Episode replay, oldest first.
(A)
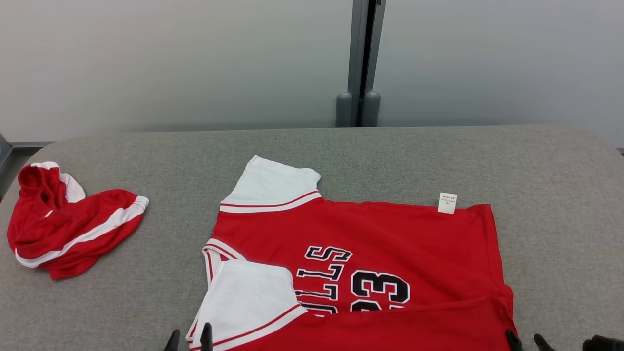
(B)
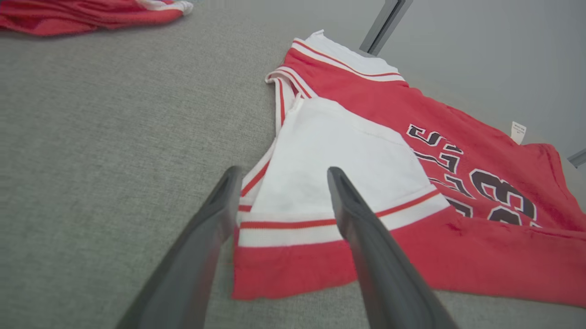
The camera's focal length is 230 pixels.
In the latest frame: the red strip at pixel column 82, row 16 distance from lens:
17.4 cm
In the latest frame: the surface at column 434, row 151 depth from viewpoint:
23.1 cm
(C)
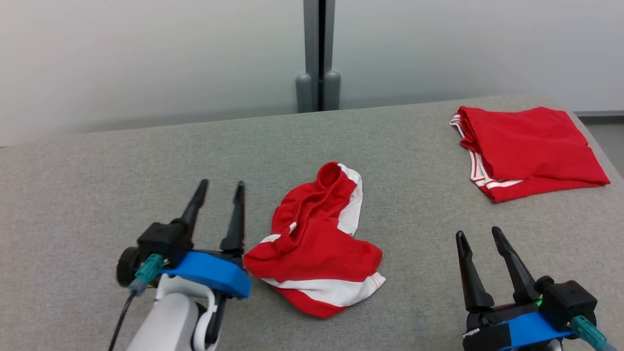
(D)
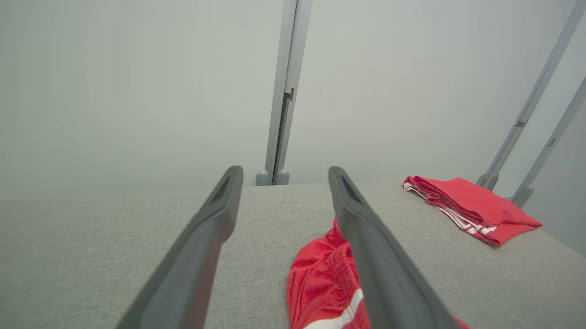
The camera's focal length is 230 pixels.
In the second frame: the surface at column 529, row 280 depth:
16.5 cm
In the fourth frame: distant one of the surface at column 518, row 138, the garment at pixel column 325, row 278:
the surface at column 518, row 138
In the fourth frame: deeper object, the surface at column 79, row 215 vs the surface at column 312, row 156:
the surface at column 312, row 156
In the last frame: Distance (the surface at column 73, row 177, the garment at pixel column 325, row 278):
69.4 cm
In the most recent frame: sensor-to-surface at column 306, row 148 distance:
72.1 cm
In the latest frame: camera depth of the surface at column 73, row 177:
55.3 cm
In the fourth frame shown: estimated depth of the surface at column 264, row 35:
54.0 cm
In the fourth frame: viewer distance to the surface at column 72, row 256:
22.9 cm
